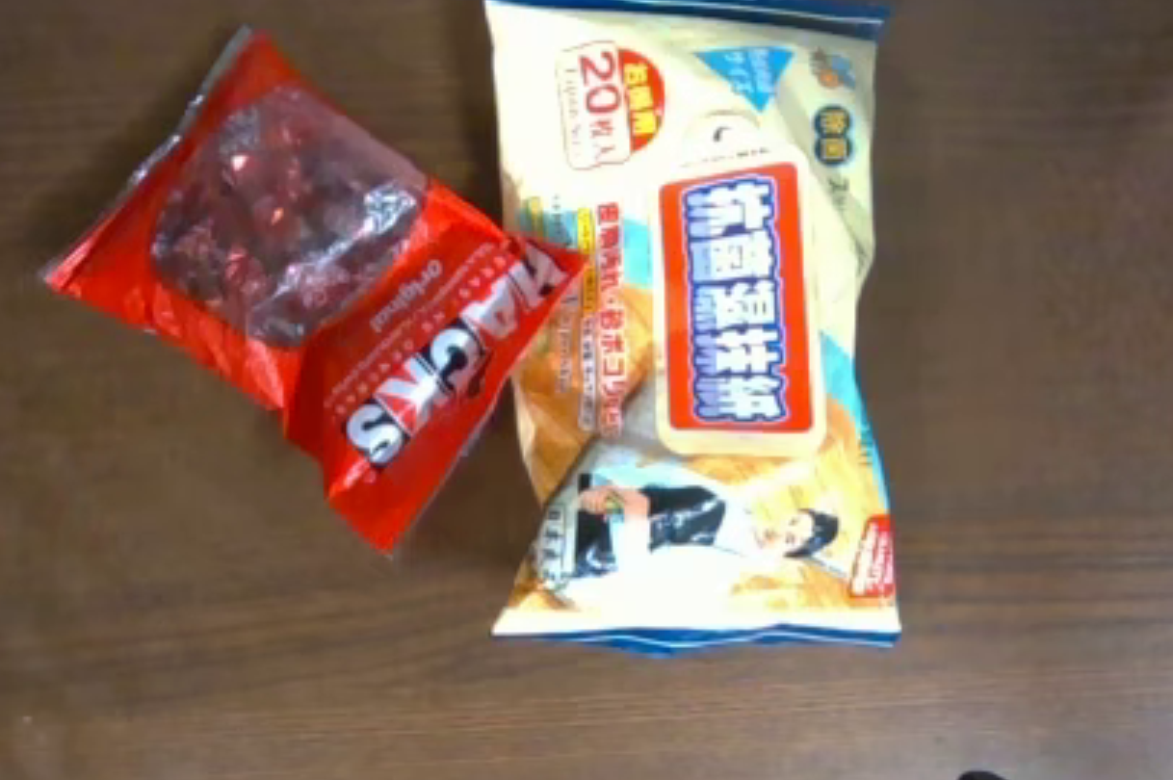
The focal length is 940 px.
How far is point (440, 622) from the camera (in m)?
0.334
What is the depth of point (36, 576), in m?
0.338
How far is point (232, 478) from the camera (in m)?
0.336
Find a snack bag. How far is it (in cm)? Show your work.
Pixel: (284, 249)
Edges: (160, 148), (489, 412)
Size in pixels = √((489 - 160)² + (412 - 148)²) = 422 px
True size ≈ 13.8 cm
Depth = focal length · true size / size in pixels = 940 · 13.8 / 422 = 30.7 cm
